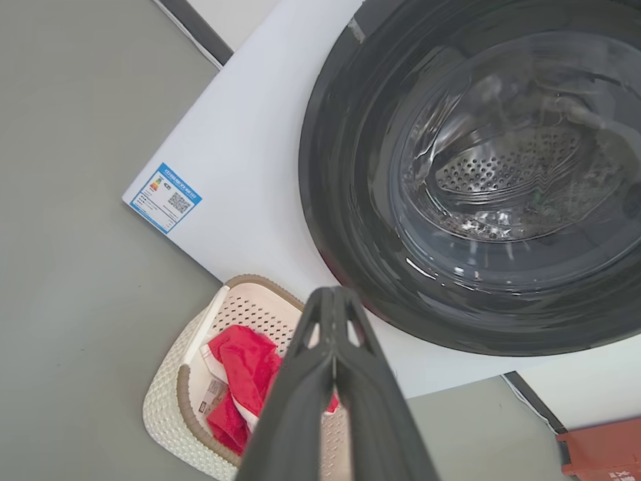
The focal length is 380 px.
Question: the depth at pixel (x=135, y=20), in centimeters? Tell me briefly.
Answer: From the viewpoint of this photo, pixel (x=135, y=20) is 83.4 cm away.

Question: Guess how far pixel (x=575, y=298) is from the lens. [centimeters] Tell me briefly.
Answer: The distance between the lens and pixel (x=575, y=298) is 48.4 cm.

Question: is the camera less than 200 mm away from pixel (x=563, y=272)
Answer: no

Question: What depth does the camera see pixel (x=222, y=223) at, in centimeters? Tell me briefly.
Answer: The camera is separated from pixel (x=222, y=223) by 57.6 cm.

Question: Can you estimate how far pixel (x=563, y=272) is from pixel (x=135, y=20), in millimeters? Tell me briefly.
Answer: Pixel (x=135, y=20) and pixel (x=563, y=272) are 946 mm apart.

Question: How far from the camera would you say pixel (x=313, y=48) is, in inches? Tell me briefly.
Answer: Relative to the camera, pixel (x=313, y=48) sits at a depth of 16.2 in.

